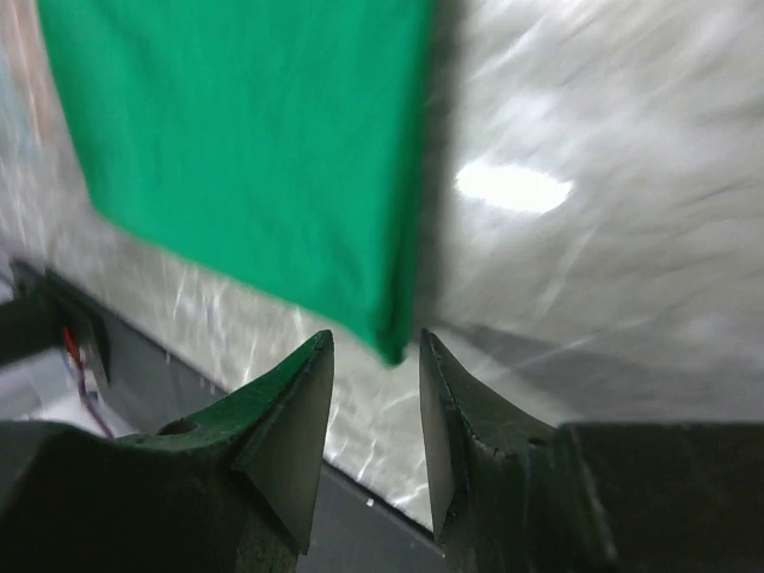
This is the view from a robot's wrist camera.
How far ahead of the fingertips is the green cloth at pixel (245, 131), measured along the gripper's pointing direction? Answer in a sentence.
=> Counting only the direction the gripper points, the green cloth at pixel (245, 131) is ahead of the jaw tips by 7 cm.
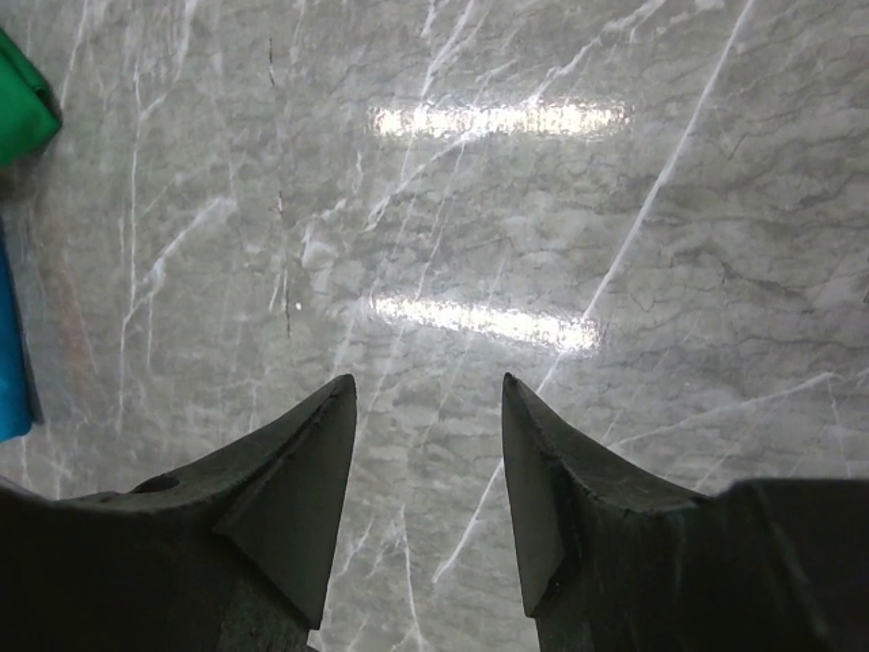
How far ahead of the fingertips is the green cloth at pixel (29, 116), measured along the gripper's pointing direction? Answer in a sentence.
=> Counting only the direction the gripper points, the green cloth at pixel (29, 116) is ahead of the jaw tips by 25 cm.
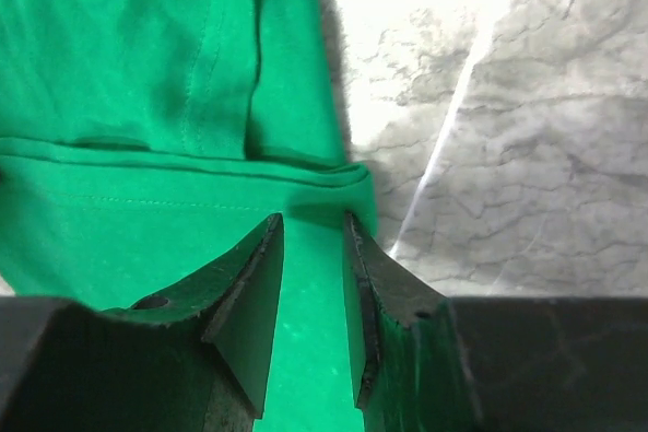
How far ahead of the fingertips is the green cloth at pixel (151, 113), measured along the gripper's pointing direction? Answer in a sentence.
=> Counting only the direction the gripper points, the green cloth at pixel (151, 113) is ahead of the jaw tips by 3 cm.
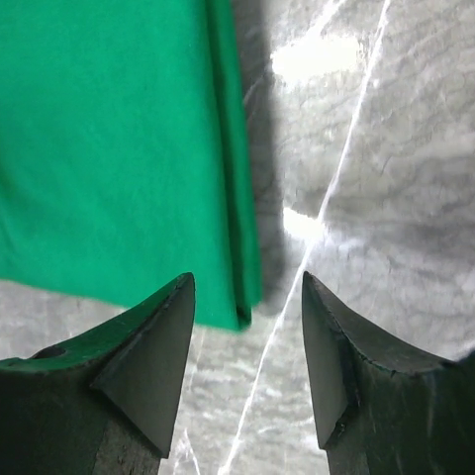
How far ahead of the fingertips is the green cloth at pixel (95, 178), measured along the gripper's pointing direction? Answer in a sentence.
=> Counting only the direction the gripper points, the green cloth at pixel (95, 178) is ahead of the jaw tips by 7 cm.
